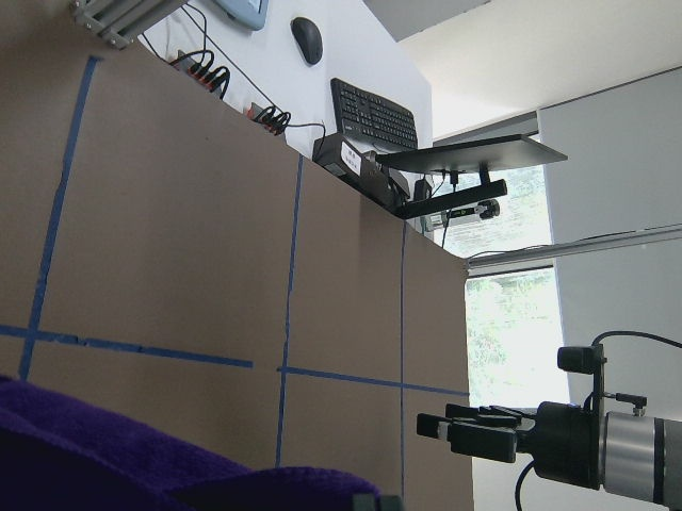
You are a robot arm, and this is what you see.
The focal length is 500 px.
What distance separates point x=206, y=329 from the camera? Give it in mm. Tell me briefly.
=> Maybe 702 mm.
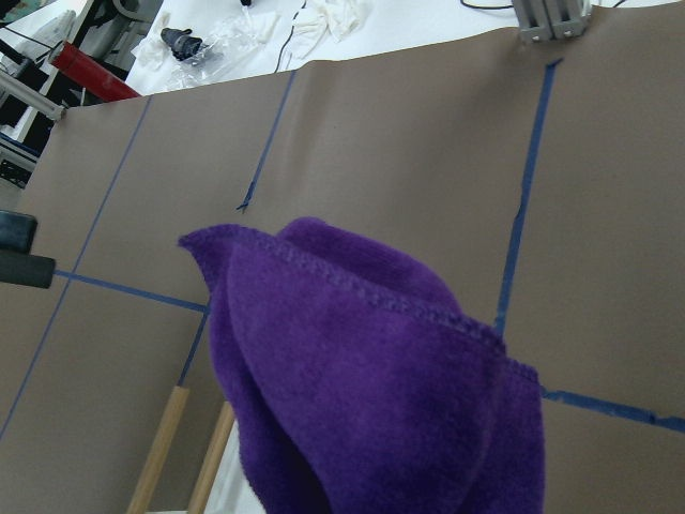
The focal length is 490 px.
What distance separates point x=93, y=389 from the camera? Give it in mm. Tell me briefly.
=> Maybe 763 mm.
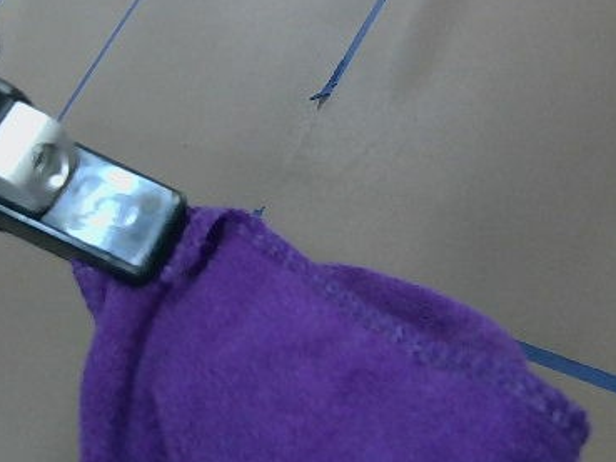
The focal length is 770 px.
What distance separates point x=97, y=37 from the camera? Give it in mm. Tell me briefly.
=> Maybe 1011 mm.
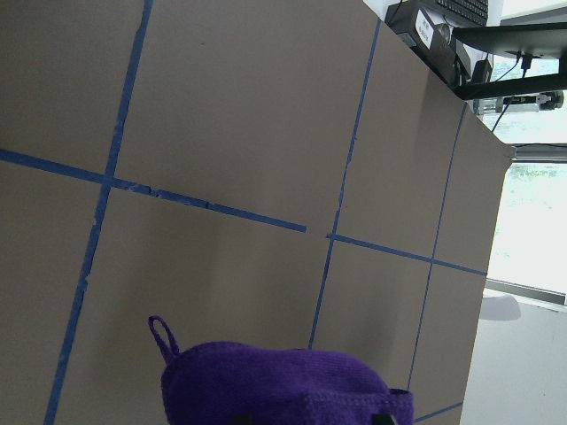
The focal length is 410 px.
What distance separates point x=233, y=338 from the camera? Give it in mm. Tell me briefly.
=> Maybe 576 mm.
